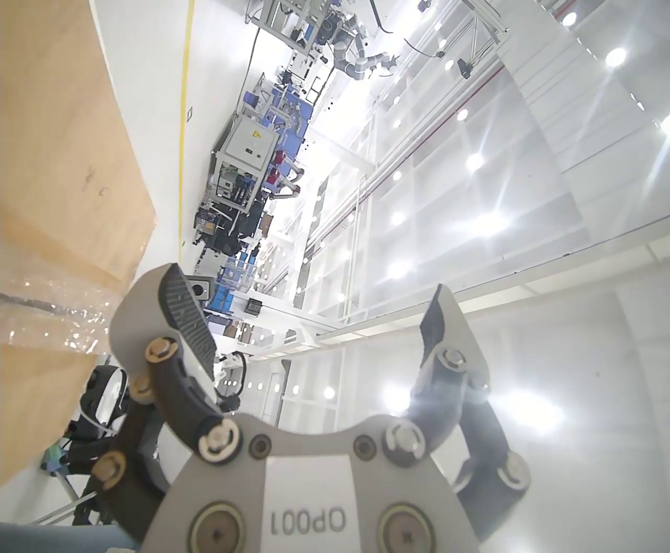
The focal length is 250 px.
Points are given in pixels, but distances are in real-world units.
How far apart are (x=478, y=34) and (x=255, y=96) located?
3.99m

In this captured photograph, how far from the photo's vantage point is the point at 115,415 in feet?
8.47

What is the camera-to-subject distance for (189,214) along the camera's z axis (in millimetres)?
4256

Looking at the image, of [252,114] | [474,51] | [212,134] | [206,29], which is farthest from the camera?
[252,114]

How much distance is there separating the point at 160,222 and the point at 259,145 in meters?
2.33

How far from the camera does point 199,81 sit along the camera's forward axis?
7.761 feet

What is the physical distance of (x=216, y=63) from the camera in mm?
2591

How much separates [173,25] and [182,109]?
84.9cm

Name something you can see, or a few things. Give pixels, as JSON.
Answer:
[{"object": "box", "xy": [53, 157]}]

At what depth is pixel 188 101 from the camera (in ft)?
7.57

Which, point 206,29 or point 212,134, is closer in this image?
point 206,29

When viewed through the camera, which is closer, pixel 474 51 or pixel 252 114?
pixel 474 51

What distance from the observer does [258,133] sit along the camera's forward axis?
4491 millimetres

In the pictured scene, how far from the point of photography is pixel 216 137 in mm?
3965

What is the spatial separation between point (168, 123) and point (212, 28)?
0.95 metres

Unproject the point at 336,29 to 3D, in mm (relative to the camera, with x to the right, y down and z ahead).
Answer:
(245, -3149, 3086)

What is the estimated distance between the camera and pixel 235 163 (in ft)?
13.58

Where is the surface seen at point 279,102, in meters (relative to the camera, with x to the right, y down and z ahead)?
(-0.905, -3.995, 5.812)
